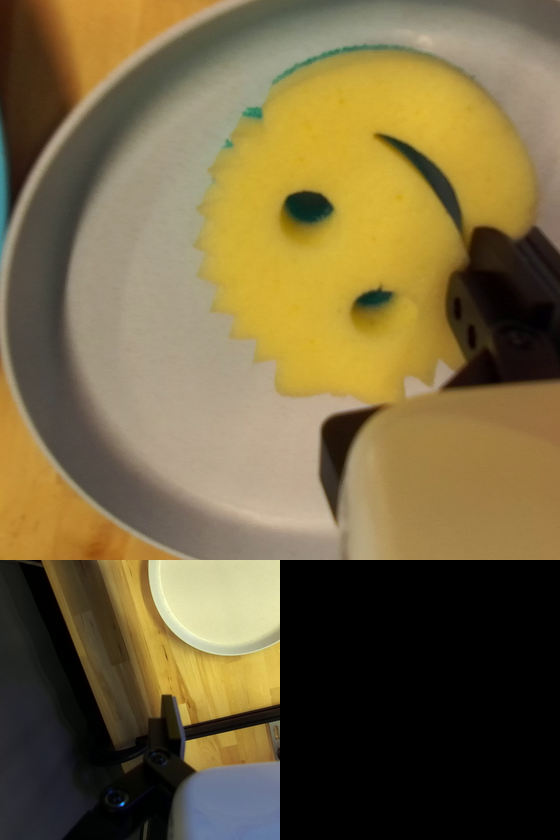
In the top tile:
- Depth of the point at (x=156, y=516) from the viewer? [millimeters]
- It's about 239 millimeters away.
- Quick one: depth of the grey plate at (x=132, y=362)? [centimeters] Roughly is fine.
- It's 22 centimeters away.
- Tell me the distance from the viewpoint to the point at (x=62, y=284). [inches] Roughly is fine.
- Roughly 8 inches from the viewpoint.
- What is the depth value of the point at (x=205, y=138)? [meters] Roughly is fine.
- 0.18 meters from the camera.
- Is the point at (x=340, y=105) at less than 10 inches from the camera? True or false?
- True
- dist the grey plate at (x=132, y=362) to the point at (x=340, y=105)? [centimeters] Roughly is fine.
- ~13 centimeters
